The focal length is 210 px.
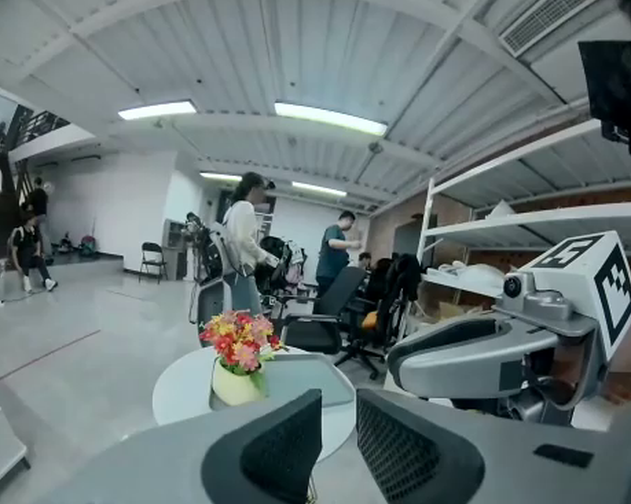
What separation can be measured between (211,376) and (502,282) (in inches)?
60.94

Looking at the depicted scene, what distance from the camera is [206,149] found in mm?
3974

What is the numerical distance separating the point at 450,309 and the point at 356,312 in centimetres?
76.8

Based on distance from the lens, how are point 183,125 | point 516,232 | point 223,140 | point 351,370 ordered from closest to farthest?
point 516,232 → point 351,370 → point 183,125 → point 223,140

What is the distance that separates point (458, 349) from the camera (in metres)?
0.096

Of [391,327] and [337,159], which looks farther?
[337,159]

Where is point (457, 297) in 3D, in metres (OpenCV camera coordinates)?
(1.483, 0.435, 1.850)

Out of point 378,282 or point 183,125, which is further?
point 183,125

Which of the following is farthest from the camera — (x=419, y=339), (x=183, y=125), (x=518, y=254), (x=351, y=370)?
(x=183, y=125)

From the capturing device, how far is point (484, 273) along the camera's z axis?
1.066 meters

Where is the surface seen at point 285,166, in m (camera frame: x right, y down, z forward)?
(-0.688, -1.922, 4.640)

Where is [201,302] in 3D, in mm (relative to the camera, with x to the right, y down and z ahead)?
(-765, 315, 1277)

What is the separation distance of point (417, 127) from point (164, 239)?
475.5 centimetres

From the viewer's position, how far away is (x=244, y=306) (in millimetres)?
1381

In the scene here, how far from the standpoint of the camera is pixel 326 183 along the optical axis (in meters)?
4.799

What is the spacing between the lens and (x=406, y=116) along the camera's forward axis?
2203 mm

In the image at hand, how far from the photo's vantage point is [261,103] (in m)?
2.541

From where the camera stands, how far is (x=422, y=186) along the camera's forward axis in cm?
335.4

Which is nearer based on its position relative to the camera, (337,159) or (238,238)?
(238,238)

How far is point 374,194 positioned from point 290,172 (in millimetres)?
1993

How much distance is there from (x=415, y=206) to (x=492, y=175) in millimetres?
2519

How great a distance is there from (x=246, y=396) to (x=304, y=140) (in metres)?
3.750

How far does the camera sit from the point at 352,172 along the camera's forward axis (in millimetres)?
4307
